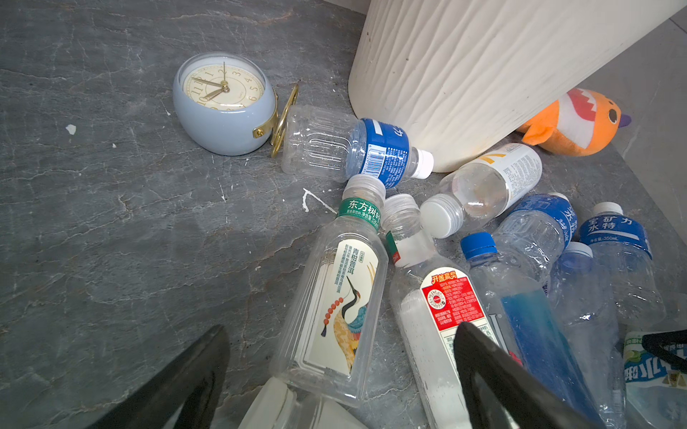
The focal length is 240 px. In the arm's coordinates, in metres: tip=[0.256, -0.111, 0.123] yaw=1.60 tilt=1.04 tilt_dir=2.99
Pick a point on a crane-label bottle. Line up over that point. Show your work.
Crane-label bottle: at (335, 260)
Going straight down, the gripper lands at: (313, 347)
Offset right in the picture ≈ 0.012 m
Offset up in the picture ≈ 0.050 m
Picture right, in the arm's axes = (cos(yaw), sin(yaw)) = (cos(1.60), sin(1.60)) = (-0.029, 1.000)
Picture up, in the arm's axes = (-sin(yaw), cos(yaw)) = (-1.000, -0.029)
Move = offset right · picture right + offset up · picture up = 0.012 · (-0.029, 1.000) + 0.050 · (-1.000, -0.029) = (-0.050, 0.011) m
Goal = tip + move = (0.256, -0.111) + (-0.050, 0.011) = (0.206, -0.100) m
Length of the move = √((-0.050)² + 0.011²) = 0.051 m
Lined up to begin with (within 0.02 m)? 0.051 ≥ 0.02, so no
